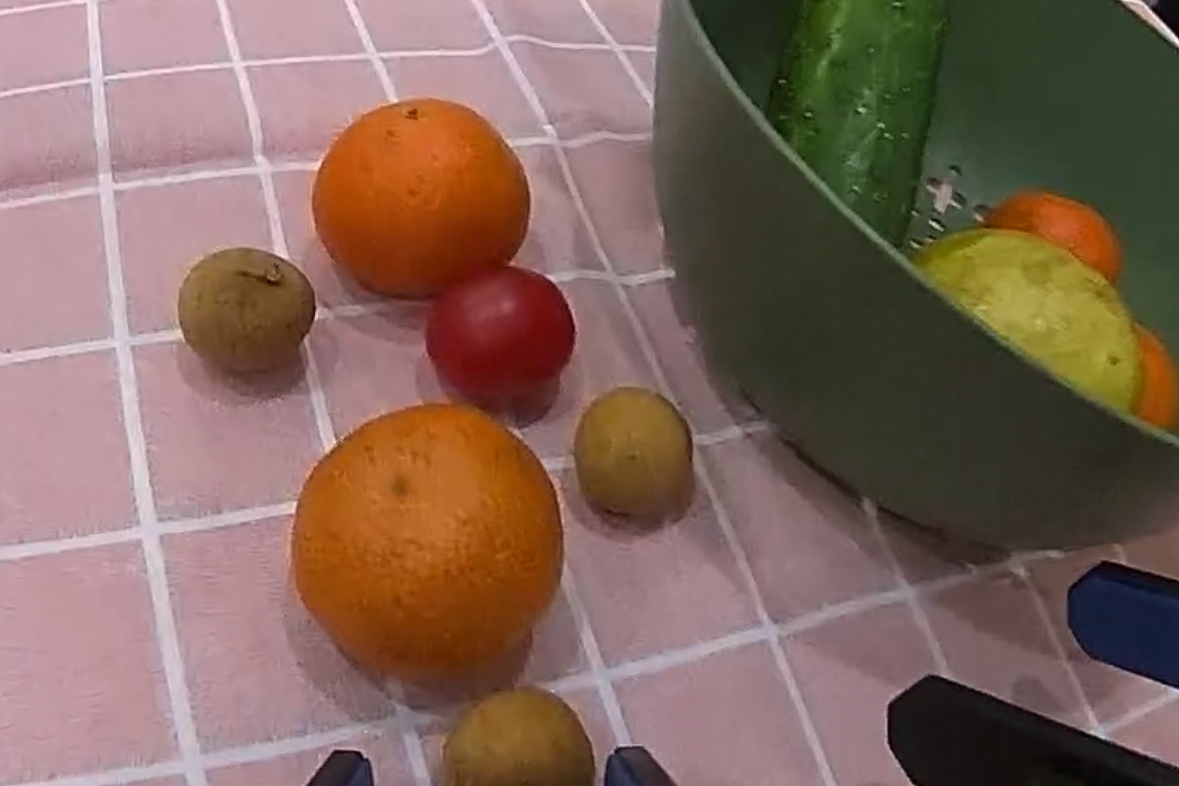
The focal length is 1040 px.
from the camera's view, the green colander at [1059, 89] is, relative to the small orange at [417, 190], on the right.
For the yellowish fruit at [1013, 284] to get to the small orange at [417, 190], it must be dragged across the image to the left.
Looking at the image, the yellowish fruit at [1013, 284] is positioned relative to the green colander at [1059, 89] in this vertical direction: down.
